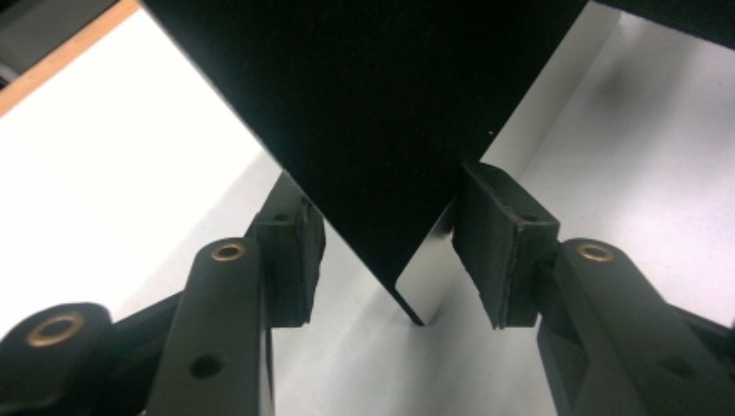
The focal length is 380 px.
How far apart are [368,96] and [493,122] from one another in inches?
1.74

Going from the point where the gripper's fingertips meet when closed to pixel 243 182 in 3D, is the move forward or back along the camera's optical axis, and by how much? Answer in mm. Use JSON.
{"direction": "forward", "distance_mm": 62}

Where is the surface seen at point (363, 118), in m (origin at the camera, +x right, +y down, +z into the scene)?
(-0.001, -0.017, 0.072)

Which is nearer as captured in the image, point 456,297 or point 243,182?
point 456,297

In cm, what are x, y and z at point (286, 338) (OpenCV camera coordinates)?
(-2.7, 4.4, 12.7)

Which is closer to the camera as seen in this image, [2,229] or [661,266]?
[661,266]

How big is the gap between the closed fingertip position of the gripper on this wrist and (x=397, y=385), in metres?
0.058

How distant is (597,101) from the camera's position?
0.483 feet

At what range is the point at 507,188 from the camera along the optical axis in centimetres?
8.4

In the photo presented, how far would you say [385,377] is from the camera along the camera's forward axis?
0.114 m

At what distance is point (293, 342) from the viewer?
4.96 inches

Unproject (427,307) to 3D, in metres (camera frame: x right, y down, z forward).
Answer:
(0.018, 0.030, 0.115)

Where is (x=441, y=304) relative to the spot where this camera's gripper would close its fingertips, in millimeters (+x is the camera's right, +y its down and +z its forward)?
(19, 35, 13)

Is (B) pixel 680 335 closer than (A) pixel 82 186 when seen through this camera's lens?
Yes

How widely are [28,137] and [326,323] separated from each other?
238 mm

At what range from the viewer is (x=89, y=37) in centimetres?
29.3

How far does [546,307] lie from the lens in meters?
0.068

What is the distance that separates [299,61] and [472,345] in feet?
0.307

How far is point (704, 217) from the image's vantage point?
0.116m

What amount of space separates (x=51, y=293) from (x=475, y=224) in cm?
18.2

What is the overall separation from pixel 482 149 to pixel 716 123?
3.82 inches

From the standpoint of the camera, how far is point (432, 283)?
0.341 ft

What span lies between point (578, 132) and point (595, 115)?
1.1 centimetres

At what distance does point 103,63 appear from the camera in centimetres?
26.0

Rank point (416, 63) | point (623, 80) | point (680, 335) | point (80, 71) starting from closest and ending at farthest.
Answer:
point (680, 335) < point (416, 63) < point (623, 80) < point (80, 71)

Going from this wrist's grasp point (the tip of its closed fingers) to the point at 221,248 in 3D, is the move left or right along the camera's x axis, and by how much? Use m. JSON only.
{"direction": "left", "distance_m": 0.032}

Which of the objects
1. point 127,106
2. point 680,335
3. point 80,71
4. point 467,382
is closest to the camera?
point 680,335
